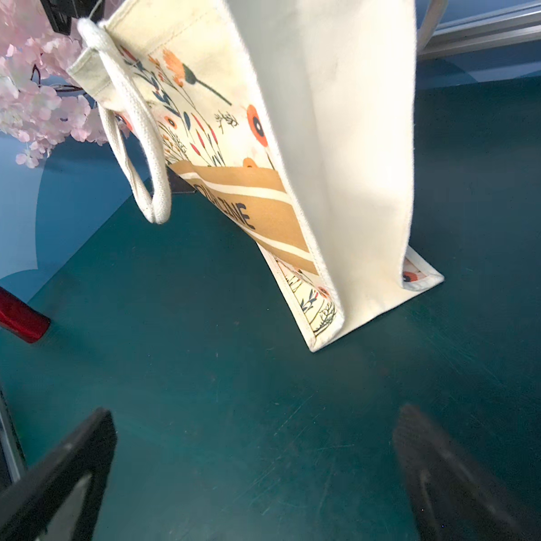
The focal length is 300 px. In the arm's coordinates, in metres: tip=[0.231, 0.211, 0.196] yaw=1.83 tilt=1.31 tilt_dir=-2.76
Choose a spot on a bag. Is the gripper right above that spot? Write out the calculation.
Bag: pixel (260, 94)
Going straight down, the gripper lands at: (354, 531)
Offset right in the image ≈ 0.026 m (measured in the arm's xy plane; from this camera angle, the point appears left of the landing spot)
Offset up in the image ≈ 0.147 m
Image right, in the arm's axes = (cos(yaw), sin(yaw)) = (cos(1.83), sin(1.83)) = (-0.256, 0.967)
Image up, in the arm's axes = (-sin(yaw), cos(yaw)) = (-0.967, -0.256)
Move = offset right · image right + offset up · image up = 0.026 · (-0.256, 0.967) + 0.147 · (-0.967, -0.256) = (-0.149, -0.012) m
Goal = tip + move = (0.231, 0.211) + (-0.149, -0.012) = (0.082, 0.199) m
Length of the move = √((-0.149)² + (-0.012)²) = 0.149 m
Lined up (within 0.02 m)? 0.149 ≥ 0.02, so no
